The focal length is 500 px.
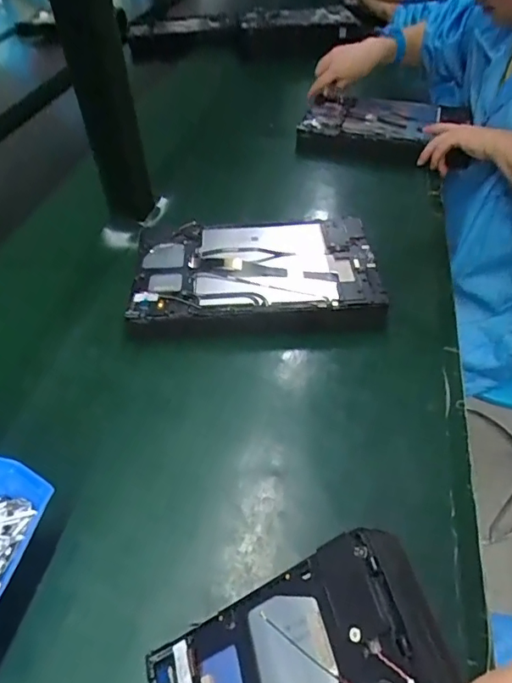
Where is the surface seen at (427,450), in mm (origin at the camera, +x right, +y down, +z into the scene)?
(131, 83, 383)

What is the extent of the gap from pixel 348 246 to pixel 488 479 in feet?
3.05

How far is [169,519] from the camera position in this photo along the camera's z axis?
1.144 ft

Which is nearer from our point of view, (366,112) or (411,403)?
(411,403)

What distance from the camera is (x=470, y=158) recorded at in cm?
62.8

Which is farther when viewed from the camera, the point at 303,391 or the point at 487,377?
the point at 487,377

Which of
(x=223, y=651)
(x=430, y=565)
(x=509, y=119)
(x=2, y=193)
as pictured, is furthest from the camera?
(x=2, y=193)

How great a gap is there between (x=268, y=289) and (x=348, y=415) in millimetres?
146

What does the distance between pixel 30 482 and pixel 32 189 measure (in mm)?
699

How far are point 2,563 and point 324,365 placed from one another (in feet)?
0.91

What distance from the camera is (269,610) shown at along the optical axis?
23.0 centimetres

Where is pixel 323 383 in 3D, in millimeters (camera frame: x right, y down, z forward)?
(58, 36, 428)

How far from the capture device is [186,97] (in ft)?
4.01

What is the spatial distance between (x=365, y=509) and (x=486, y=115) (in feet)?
1.87

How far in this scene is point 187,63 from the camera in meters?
1.12

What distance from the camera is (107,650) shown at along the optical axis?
11.44 inches

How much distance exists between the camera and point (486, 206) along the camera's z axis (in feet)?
2.14

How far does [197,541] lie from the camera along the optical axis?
33.6 centimetres

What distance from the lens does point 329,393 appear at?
0.42m

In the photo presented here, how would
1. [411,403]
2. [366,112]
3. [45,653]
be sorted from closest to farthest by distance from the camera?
1. [45,653]
2. [411,403]
3. [366,112]

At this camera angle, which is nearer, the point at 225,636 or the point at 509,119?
the point at 225,636

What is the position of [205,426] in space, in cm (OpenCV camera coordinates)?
(-4.1, 6.9, 40.3)
